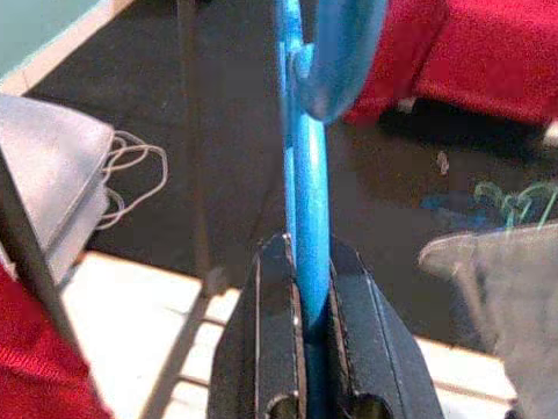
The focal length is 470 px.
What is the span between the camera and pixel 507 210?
49.06 inches

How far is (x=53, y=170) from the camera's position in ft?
2.231

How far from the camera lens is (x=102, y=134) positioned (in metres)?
0.773

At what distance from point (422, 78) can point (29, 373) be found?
116.9cm

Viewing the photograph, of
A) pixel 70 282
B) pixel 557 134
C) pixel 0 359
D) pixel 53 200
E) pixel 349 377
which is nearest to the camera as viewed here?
pixel 349 377

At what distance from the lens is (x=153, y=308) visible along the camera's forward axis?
94.1 cm

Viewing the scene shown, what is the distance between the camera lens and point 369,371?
0.225 feet

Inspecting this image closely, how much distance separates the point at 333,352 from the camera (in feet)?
0.243

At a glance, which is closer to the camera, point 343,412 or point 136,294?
point 343,412

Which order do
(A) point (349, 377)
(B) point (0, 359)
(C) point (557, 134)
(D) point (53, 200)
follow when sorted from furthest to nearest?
1. (C) point (557, 134)
2. (D) point (53, 200)
3. (B) point (0, 359)
4. (A) point (349, 377)

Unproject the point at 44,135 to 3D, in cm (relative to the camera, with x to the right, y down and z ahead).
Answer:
(-37.4, -11.9, 72.2)

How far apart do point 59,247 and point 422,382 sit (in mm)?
753

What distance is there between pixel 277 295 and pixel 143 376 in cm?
85.9

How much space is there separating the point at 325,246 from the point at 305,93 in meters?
0.028

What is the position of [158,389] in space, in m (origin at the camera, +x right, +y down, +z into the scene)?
(-0.215, 0.319, 0.839)

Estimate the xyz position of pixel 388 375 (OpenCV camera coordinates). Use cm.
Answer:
(1.6, 2.4, 6.9)

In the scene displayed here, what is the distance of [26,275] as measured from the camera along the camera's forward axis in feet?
0.760

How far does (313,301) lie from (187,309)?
913 mm

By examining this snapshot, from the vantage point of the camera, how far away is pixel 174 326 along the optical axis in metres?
0.922

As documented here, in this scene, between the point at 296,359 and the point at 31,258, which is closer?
the point at 296,359

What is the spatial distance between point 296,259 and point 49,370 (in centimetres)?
21.4

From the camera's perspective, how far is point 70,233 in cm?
75.3

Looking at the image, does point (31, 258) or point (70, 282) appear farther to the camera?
point (70, 282)
